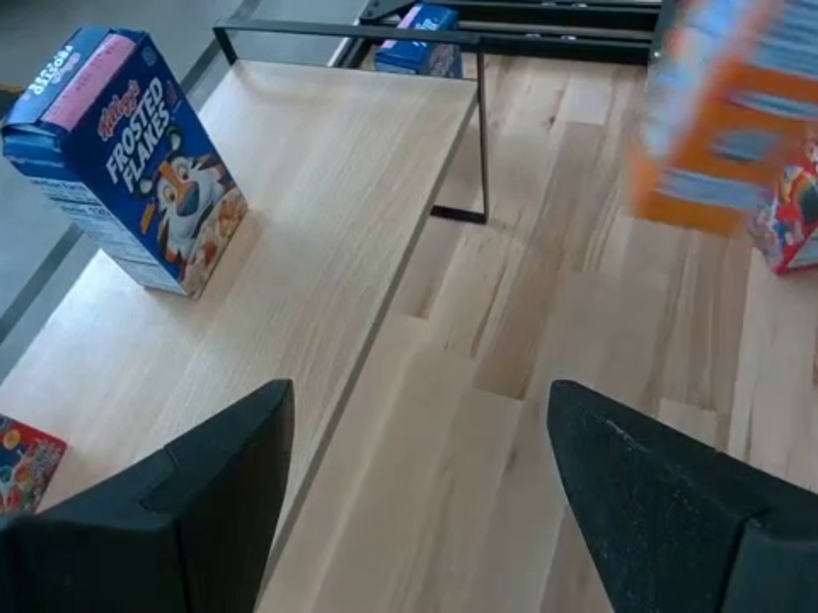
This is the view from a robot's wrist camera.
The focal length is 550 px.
Rotate the picture 90 degrees anticlockwise: which edge, top or bottom, is the orange box seen at (x=767, y=57) now closer to?
=> top
Does the part of the orange box seen at (x=767, y=57) fall inside the left half of the frame?
=> no
